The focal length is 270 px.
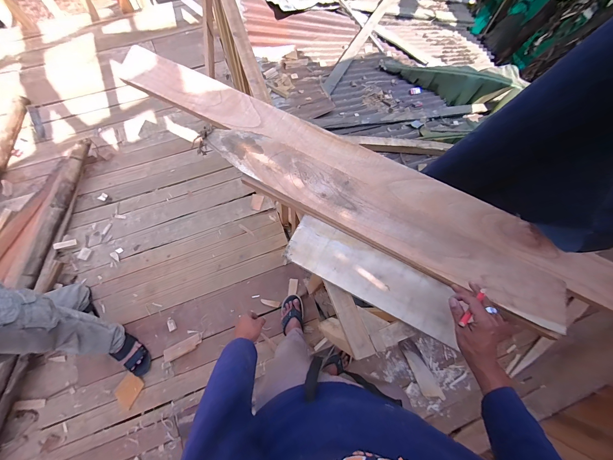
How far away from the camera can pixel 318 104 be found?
7.397 ft

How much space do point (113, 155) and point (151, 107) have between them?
1.223ft

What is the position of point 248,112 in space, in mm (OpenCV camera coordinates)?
(-160, -327, 743)

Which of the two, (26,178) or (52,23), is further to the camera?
(52,23)

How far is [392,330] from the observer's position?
0.613 metres

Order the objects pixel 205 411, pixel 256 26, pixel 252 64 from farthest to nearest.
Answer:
pixel 256 26 > pixel 252 64 > pixel 205 411

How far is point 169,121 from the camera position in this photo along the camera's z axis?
5.340 ft

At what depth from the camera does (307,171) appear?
653 millimetres

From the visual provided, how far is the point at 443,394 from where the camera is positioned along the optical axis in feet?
4.115

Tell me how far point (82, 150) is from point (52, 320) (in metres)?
0.954

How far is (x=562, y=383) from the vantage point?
1304 millimetres

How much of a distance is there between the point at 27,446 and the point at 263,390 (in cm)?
141.0

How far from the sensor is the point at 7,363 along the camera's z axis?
1.141 metres

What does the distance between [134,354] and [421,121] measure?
8.842 feet

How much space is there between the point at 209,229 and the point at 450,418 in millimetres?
1487

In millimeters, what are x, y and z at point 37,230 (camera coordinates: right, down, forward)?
(-1326, 1, 1314)

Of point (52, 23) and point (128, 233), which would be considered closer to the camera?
point (128, 233)

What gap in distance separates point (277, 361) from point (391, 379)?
0.831 meters

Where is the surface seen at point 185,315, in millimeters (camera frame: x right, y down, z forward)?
(-592, 418, 1305)

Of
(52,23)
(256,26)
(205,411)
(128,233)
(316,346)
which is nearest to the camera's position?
(205,411)

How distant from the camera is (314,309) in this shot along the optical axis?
1.360 meters

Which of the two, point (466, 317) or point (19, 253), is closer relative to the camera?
point (466, 317)

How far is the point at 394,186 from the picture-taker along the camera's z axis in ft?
2.230
